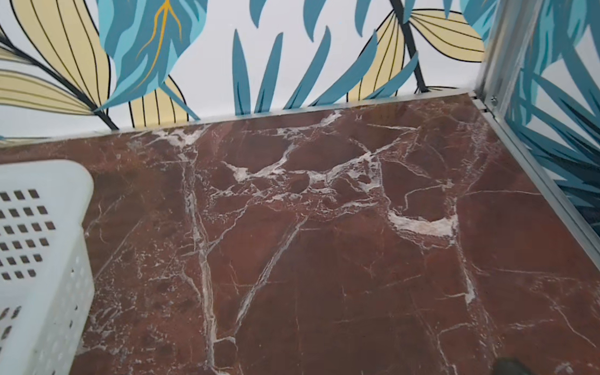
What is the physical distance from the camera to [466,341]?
0.900 ft

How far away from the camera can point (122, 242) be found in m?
0.360

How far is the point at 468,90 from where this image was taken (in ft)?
1.727

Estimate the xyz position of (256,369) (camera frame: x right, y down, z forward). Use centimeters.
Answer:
(-3.1, 12.3, 27.4)

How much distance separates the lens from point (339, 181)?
393 mm

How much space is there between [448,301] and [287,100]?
12.73 inches

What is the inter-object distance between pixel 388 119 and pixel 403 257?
192mm

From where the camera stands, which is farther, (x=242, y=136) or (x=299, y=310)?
(x=242, y=136)

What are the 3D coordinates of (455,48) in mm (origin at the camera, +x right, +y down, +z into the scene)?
(212, -177, 481)

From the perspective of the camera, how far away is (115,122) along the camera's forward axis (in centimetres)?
50.4

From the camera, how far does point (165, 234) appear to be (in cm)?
36.2

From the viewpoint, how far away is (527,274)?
0.304m

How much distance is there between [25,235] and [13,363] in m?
0.146

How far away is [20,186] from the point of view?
27.5cm

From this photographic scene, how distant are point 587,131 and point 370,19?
27.0cm

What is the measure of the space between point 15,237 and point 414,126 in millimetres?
406

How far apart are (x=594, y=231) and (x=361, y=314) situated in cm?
28.6

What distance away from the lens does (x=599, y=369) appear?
25.4 cm

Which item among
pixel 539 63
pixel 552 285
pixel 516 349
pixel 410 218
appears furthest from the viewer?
pixel 539 63

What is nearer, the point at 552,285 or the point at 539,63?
the point at 552,285

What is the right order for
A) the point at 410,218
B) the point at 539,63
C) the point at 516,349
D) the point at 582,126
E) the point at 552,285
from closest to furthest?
the point at 516,349
the point at 552,285
the point at 410,218
the point at 582,126
the point at 539,63

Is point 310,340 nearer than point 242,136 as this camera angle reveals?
Yes

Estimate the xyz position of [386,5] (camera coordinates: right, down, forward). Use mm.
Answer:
(107, -209, 436)
